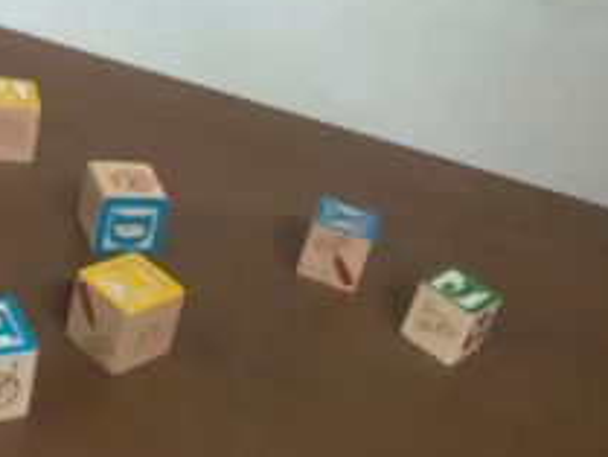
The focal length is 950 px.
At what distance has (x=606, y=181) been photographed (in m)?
0.652

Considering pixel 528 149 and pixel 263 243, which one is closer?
pixel 263 243

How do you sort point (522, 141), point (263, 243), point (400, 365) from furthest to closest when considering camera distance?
point (522, 141)
point (263, 243)
point (400, 365)

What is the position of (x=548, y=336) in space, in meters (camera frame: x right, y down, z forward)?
(0.128, 0.056, 0.484)

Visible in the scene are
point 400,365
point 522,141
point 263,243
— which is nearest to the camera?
point 400,365

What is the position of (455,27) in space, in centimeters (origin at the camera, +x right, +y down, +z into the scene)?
(9.8, -12.9, 60.0)

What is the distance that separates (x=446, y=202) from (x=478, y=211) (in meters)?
0.021

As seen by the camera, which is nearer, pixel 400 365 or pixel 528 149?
pixel 400 365

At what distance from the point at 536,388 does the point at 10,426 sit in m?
0.239

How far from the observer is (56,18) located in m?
0.607

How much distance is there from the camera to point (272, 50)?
61.1 cm

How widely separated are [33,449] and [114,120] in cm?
26.0

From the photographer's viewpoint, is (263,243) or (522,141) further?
(522,141)

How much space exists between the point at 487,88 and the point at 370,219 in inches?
7.75

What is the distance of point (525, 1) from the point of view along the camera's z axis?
592 mm

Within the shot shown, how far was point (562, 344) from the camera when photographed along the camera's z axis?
483 mm

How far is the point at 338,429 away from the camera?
378 mm

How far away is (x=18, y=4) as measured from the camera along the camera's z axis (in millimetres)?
603

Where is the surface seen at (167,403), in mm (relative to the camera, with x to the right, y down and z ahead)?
(-51, 66, 363)

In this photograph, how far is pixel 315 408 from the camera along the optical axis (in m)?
0.384

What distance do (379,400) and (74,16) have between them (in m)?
0.341

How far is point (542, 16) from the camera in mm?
596

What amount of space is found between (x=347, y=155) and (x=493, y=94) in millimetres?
109
